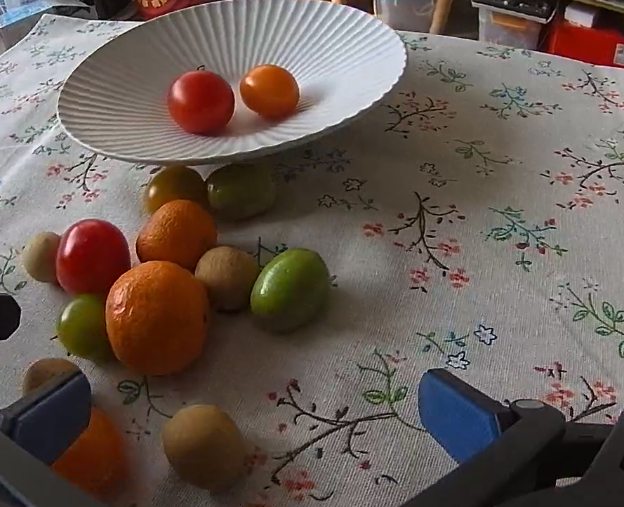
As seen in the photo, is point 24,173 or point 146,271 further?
point 24,173

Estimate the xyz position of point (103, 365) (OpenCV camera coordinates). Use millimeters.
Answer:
(-84, 46, 197)

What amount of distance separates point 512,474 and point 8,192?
1.018 feet

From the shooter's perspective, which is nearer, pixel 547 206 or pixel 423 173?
pixel 547 206

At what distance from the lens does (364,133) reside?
298 mm

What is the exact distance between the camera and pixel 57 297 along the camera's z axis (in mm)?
224

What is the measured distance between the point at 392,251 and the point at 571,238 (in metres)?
0.09

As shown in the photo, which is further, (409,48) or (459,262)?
(409,48)

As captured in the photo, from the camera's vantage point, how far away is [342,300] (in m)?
0.21

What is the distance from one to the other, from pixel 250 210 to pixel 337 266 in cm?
5.2

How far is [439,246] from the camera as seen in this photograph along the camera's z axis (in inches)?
9.19

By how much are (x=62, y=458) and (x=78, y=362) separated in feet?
0.20

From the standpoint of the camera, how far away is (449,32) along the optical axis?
46.20 inches

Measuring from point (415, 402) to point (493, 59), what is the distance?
0.938 feet

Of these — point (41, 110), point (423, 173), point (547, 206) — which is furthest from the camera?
point (41, 110)

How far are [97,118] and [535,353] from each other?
0.839ft

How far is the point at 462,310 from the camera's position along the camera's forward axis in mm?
207

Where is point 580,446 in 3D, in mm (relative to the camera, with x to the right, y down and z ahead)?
(49, 34, 80)

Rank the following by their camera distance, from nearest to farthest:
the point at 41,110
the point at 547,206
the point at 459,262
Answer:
1. the point at 459,262
2. the point at 547,206
3. the point at 41,110

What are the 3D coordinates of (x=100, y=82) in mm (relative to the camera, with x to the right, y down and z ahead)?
(-135, -111, 305)

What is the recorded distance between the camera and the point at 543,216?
0.24 meters

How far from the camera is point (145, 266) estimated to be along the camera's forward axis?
185mm

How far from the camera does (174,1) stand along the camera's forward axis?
1.30 meters
